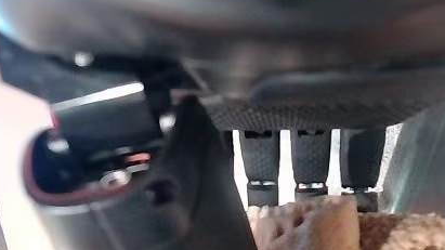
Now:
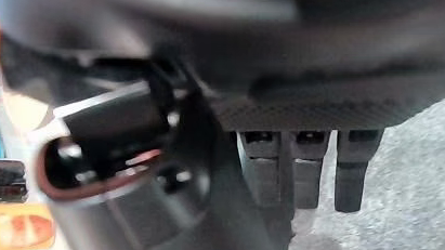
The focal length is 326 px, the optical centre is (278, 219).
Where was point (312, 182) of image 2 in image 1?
moved
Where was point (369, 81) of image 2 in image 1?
on the gripper
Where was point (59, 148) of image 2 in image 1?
on the gripper
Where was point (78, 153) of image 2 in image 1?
on the gripper
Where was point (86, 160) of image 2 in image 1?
on the gripper
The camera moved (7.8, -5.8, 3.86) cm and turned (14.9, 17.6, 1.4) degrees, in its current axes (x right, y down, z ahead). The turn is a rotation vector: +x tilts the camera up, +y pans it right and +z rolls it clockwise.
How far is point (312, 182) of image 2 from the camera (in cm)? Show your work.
Same point in image 1: it moved, so can't triangulate
Estimated depth ≈ 14.5 cm
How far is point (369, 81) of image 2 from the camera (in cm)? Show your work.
Same point in image 1: it moves with the camera, so can't triangulate
Estimated depth ≈ 5.9 cm
